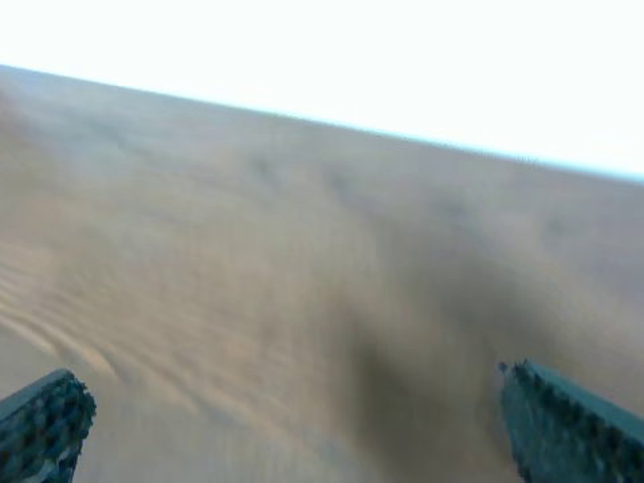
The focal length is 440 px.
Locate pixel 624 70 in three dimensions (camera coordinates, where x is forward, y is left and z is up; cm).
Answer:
(37.9, -25.3, 14.4)

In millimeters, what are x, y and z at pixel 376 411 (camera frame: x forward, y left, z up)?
(300, -36, -116)

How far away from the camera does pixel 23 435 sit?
73mm

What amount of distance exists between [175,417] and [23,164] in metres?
0.35

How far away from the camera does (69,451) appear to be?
8.9 centimetres

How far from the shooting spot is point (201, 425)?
29.5 cm

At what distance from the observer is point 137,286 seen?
364 millimetres

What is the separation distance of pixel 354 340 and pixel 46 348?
244mm

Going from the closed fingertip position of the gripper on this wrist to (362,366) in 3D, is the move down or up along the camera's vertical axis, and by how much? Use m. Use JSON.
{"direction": "down", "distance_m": 0.057}

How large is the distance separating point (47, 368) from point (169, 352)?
0.314 ft

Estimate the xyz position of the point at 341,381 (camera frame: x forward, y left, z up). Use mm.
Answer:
(312, -13, -100)

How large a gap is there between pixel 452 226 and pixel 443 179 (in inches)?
2.25

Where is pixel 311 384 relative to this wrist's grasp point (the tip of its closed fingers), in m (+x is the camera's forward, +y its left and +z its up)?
(0.216, 0.000, -0.068)

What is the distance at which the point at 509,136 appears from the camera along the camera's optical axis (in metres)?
0.46

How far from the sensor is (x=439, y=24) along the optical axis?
39.5 cm

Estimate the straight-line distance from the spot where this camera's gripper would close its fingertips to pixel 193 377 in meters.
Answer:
0.25

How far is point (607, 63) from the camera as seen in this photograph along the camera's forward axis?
1.246 ft

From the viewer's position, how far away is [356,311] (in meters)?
0.34

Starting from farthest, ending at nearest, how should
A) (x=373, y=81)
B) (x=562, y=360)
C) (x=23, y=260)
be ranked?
1. (x=373, y=81)
2. (x=23, y=260)
3. (x=562, y=360)

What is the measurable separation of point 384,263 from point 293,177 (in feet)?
0.43

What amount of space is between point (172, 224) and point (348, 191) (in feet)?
0.56

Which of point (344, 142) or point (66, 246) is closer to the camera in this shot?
point (66, 246)

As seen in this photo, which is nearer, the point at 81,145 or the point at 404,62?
the point at 404,62

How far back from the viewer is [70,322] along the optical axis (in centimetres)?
34.5

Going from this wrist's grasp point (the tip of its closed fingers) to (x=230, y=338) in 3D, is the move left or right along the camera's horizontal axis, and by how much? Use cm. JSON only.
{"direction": "left", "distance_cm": 6.4}

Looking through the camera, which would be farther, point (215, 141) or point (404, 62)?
point (215, 141)

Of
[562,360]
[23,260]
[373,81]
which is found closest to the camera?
[562,360]
